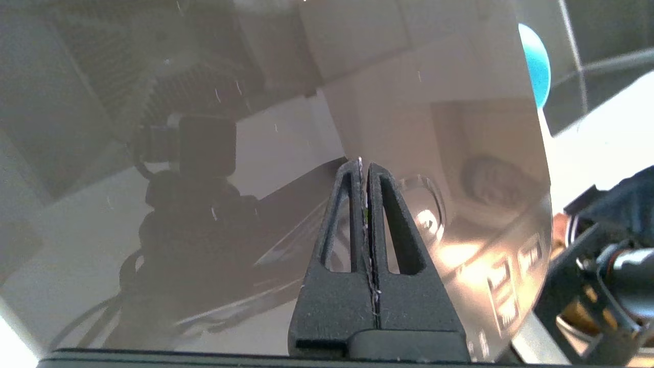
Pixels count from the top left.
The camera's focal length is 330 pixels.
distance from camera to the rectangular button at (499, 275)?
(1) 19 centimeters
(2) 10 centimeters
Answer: 1
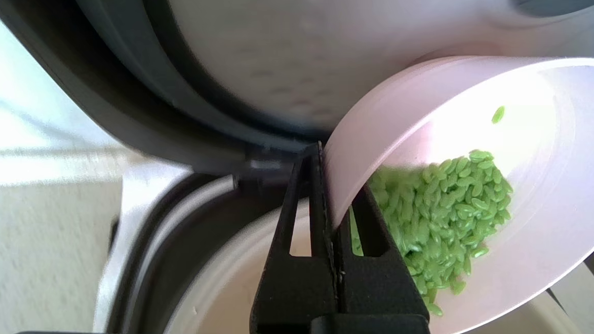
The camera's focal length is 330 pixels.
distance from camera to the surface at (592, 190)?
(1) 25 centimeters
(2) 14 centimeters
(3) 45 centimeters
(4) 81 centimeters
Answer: 2
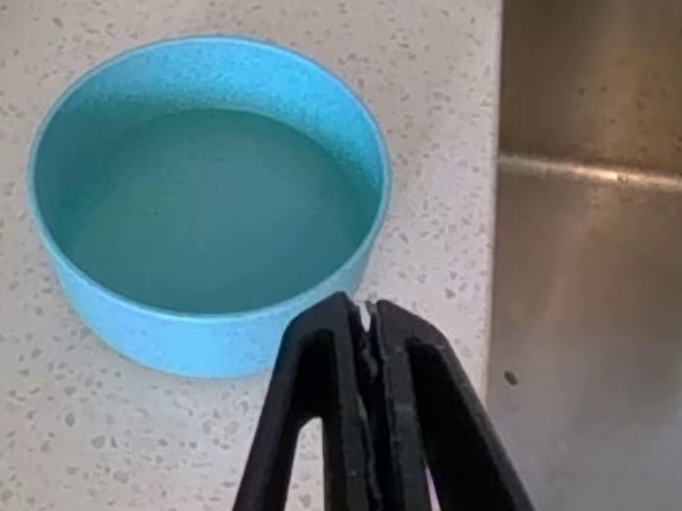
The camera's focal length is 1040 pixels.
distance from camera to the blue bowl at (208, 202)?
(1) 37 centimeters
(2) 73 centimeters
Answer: 1
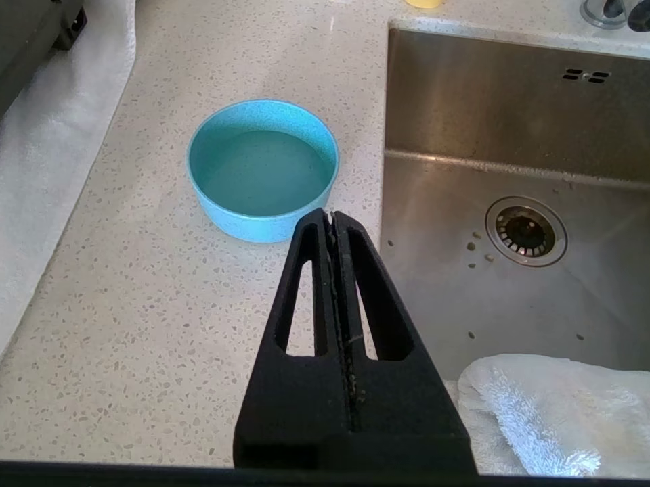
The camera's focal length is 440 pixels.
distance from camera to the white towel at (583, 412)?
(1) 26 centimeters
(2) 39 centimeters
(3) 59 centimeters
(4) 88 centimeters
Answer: 1
